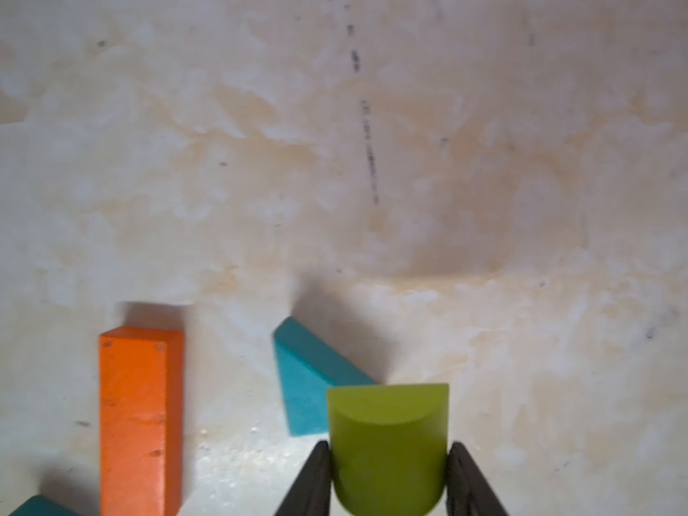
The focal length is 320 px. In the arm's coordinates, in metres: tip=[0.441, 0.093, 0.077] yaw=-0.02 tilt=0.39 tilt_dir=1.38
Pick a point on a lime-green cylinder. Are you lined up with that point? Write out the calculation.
Lime-green cylinder: at (387, 416)
Spot straight below the gripper: (378, 466)
Gap right in the image ≈ 0.002 m
Gap up in the image ≈ 0.018 m
Image right, in the arm's axes = (cos(yaw), sin(yaw)) = (cos(-0.02), sin(-0.02)) = (1.000, -0.020)
Image up, in the arm's axes = (-sin(yaw), cos(yaw)) = (0.020, 1.000)
Move = gap right · image right + gap up · image up = 0.002 · (1.000, -0.020) + 0.018 · (0.020, 1.000) = (0.002, 0.018) m
Goal = tip + move = (0.441, 0.093) + (0.002, 0.018) = (0.443, 0.111) m
Length of the move = √(0.002² + 0.018²) = 0.018 m
Lined up (within 0.02 m)? 0.018 < 0.02, so yes
